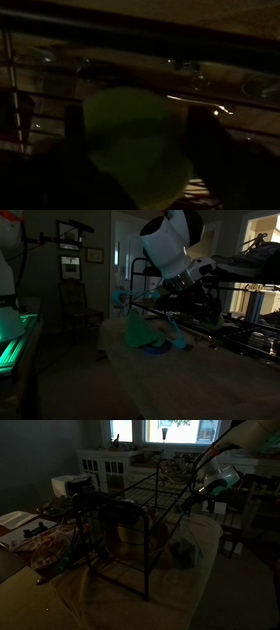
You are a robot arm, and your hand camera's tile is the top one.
Measured from the camera, the bottom rack near (61, 21) is 14.3 cm away.
Measured from the camera, the spot at pixel (147, 131) is 16.4 cm away.
How much farther the spot at pixel (269, 124) is than the green ball near (138, 160) from the camera: 35.7 cm.
